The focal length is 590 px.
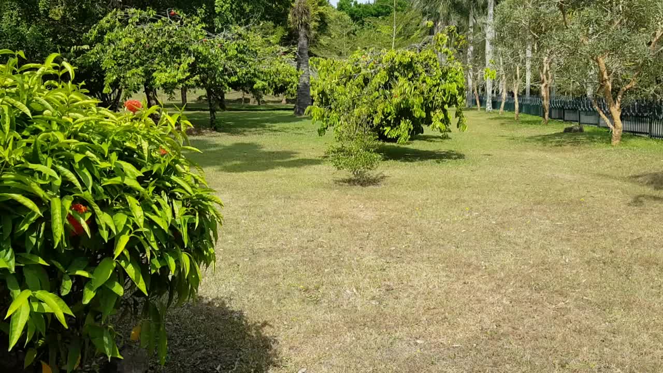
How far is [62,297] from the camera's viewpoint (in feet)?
8.45

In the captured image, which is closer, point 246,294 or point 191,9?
point 246,294

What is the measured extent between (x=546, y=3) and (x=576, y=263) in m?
16.9

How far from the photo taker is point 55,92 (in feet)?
8.50

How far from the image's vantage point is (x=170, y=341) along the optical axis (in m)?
4.39

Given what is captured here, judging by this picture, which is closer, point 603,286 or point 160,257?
point 160,257

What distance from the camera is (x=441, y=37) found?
14695 mm

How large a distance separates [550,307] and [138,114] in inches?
151

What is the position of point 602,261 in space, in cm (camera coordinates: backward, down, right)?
(-636, 81, 292)

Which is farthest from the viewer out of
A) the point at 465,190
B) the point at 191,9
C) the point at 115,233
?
the point at 191,9

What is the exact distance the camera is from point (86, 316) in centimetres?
248

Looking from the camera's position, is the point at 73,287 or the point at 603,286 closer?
the point at 73,287

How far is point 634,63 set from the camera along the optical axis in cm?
1861

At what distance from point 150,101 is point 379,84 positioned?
12.9m

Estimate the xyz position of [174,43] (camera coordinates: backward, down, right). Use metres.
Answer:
(-19.55, -4.73, -5.21)

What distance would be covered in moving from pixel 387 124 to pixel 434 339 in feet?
36.8

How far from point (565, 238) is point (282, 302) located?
400 centimetres

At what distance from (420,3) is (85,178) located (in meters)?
48.2

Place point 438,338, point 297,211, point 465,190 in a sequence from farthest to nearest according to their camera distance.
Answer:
point 465,190, point 297,211, point 438,338

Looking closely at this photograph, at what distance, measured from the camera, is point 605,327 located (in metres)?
4.66

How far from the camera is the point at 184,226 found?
8.04ft

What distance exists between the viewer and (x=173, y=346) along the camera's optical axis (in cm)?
429

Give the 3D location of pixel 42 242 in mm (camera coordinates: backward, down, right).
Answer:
(-2184, 206, -1071)
